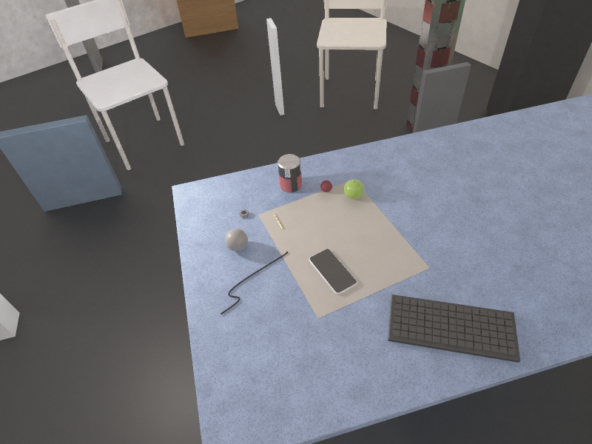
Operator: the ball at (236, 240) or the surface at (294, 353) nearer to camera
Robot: Between the ball at (236, 240) and the surface at (294, 353), the one closer to the camera is the surface at (294, 353).
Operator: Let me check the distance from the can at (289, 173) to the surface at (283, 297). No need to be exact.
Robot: The can at (289, 173) and the surface at (283, 297) are 0.41 meters apart.
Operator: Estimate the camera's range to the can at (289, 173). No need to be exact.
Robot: The can at (289, 173) has a depth from the camera of 1.39 meters.
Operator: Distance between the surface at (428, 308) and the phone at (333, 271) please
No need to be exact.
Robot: The segment joining the surface at (428, 308) and the phone at (333, 271) has a length of 0.27 meters.
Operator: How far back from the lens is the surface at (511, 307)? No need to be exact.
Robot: The range from the camera to the surface at (511, 307) is 1.12 meters.
